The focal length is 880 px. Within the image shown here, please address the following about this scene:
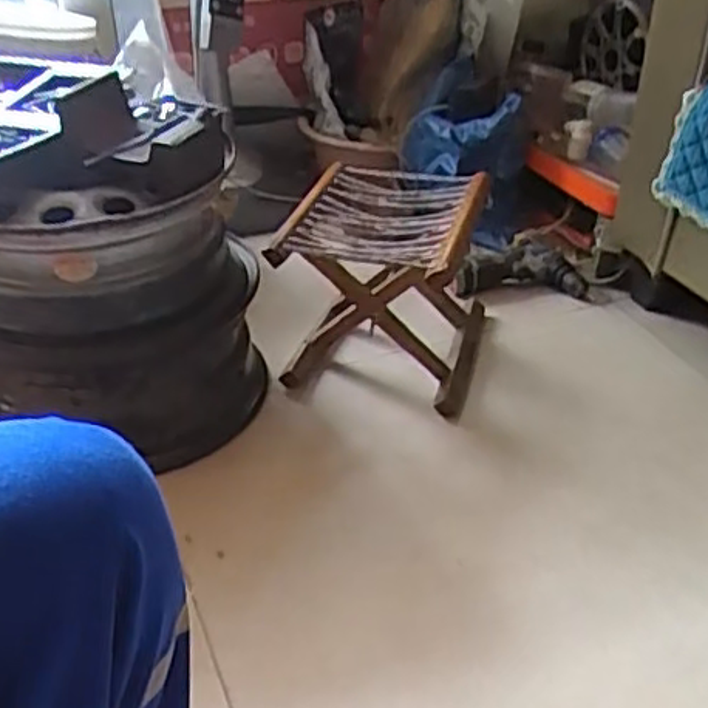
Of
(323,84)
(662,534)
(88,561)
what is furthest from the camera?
(323,84)

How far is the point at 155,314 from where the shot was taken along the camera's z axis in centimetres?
105.8

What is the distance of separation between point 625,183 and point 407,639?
28.53 inches

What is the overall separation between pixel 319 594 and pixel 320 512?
120mm

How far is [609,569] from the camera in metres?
1.010

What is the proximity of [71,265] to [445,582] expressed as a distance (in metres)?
0.550

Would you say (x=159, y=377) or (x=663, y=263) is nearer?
(x=159, y=377)

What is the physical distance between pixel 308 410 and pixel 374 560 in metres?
0.280

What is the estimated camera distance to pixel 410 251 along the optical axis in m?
1.115

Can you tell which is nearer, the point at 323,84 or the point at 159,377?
the point at 159,377

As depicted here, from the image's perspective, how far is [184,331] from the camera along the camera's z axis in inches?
42.29

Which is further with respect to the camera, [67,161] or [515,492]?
[515,492]

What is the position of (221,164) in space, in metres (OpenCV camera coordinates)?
(-0.149, -0.213, 1.008)

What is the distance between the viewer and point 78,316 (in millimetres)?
1022

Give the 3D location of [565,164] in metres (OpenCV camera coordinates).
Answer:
(0.329, -0.294, 1.385)

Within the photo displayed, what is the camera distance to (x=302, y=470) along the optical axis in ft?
3.701

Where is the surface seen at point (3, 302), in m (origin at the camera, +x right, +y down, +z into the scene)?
(-0.401, -0.059, 1.021)

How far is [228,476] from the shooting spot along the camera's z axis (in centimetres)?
110.5

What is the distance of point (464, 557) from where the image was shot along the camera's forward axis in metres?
1.026

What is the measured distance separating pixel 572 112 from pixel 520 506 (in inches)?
27.49

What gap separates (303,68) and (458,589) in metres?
1.017

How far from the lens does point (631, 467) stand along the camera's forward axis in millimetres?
1138

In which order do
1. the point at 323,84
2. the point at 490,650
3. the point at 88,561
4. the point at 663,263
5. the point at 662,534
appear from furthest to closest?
1. the point at 323,84
2. the point at 663,263
3. the point at 662,534
4. the point at 490,650
5. the point at 88,561
